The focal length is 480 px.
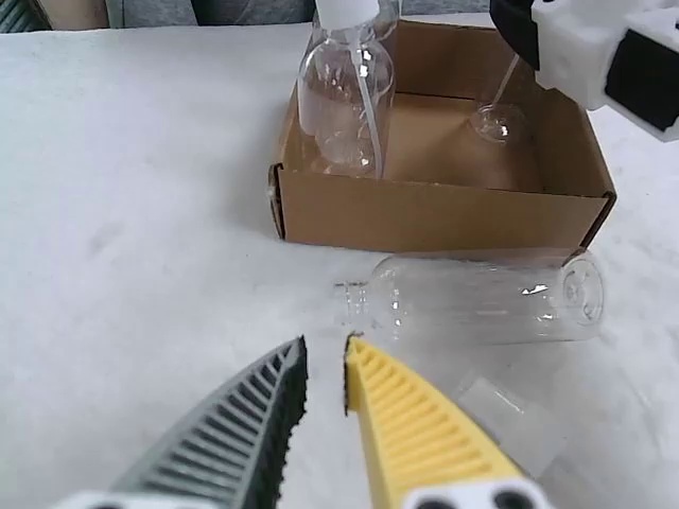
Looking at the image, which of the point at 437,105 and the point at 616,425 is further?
the point at 437,105

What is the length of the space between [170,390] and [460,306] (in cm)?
13.0

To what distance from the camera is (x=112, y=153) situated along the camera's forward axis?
285mm

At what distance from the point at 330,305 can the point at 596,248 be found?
5.49 inches

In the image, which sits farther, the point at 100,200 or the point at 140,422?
the point at 100,200

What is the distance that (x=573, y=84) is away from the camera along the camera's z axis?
0.188 meters

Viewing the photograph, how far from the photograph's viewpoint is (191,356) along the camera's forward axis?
7.98 inches

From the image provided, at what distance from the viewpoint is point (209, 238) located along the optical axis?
244 millimetres

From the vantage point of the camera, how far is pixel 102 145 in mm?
289

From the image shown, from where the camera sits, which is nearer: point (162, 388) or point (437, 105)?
point (162, 388)

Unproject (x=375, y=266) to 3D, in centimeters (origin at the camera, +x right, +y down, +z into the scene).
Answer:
(1.7, 0.5, 23.4)

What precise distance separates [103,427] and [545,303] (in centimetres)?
19.4

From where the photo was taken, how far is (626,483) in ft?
0.572

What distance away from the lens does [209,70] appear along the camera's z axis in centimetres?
34.7

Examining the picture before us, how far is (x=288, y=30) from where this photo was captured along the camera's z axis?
0.388 m

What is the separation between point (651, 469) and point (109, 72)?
387 millimetres

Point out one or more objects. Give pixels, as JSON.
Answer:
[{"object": "topless clear bottle", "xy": [477, 303]}]

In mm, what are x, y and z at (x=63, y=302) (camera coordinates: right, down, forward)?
(-126, 21, 218)
